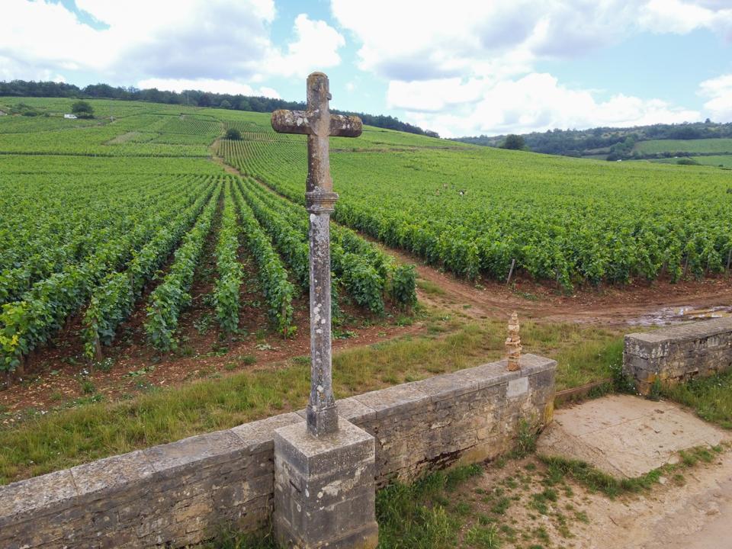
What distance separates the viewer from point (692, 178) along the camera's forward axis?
57438 millimetres

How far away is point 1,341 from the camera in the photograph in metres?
8.12

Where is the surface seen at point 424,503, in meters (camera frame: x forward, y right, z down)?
(5.73, 0.68, 2.67)

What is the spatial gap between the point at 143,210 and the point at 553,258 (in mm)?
20630

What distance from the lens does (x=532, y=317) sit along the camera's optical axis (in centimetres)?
1380

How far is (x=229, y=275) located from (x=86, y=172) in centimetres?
5235

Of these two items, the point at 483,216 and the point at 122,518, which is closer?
the point at 122,518

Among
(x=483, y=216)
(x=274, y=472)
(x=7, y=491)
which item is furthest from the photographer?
(x=483, y=216)

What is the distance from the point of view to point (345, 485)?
15.4ft

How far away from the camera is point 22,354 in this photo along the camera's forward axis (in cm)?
921

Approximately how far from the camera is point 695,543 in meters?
5.19

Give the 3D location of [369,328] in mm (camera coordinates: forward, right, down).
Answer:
(12656, 88, 1385)

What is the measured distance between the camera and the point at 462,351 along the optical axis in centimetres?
1055

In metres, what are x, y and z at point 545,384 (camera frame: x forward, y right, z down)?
(7.14, 2.61, 1.60)

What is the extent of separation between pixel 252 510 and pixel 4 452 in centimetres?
352

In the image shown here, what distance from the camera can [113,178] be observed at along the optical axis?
162 ft

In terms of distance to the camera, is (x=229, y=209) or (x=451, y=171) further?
(x=451, y=171)

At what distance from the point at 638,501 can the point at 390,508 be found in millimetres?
3042

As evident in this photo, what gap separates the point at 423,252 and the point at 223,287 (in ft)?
37.6

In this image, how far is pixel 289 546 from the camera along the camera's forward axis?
4766 mm

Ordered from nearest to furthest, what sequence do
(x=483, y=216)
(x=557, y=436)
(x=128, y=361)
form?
(x=557, y=436)
(x=128, y=361)
(x=483, y=216)

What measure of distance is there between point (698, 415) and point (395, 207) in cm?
2301

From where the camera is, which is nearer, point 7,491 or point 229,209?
point 7,491
